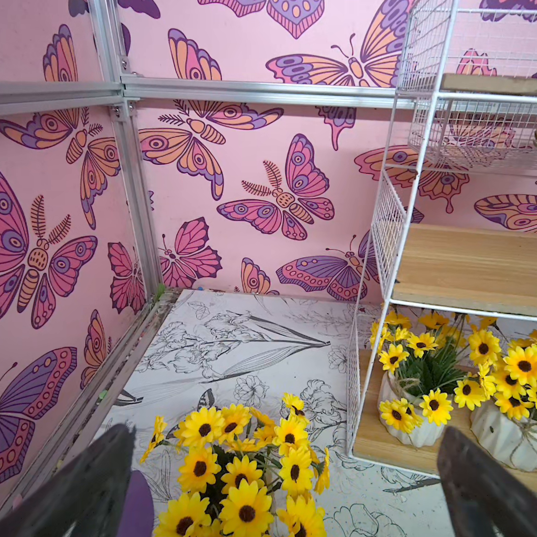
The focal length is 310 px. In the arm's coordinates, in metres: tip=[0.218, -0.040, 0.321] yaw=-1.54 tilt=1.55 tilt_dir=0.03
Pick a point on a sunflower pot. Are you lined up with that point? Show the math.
Sunflower pot: pixel (241, 481)
Where the gripper would land if lowered vertically: below the picture
Offset right in the picture ≈ -0.026 m
Offset up in the picture ≈ 0.092 m
Picture right, in the arm's axes = (cos(yaw), sin(yaw)) = (cos(-1.54), sin(-1.54)) = (0.031, -1.000)
Picture up, in the arm's axes = (-sin(yaw), cos(yaw)) = (1.000, 0.031)
Move = offset right · picture right + offset up · picture up = -0.026 · (0.031, -1.000) + 0.092 · (1.000, 0.031) = (0.091, 0.029) m
Target = tip + move = (0.218, -0.040) + (0.091, 0.029) = (0.309, -0.011) m
Length of the move = √(0.091² + 0.029²) = 0.096 m
Lined up (within 0.02 m)? 0.096 ≥ 0.02, so no
